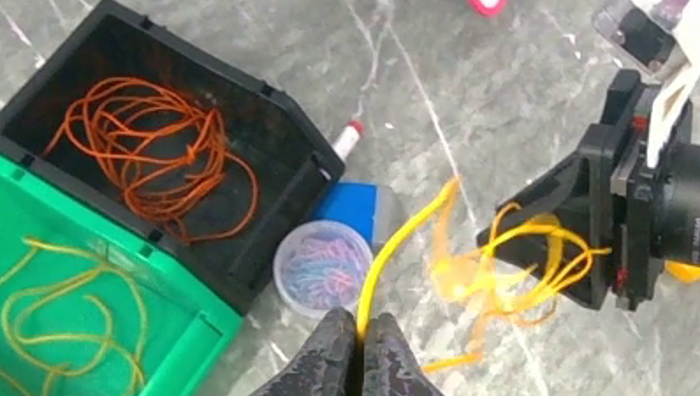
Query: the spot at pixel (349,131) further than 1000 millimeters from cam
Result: No
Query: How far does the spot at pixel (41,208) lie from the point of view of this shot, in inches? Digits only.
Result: 17.7
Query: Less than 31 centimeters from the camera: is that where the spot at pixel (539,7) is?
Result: No
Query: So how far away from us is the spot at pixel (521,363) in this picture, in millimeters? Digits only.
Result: 488
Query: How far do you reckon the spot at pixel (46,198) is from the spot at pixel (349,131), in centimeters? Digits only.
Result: 20.3
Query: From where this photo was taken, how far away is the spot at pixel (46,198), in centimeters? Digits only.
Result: 44.0
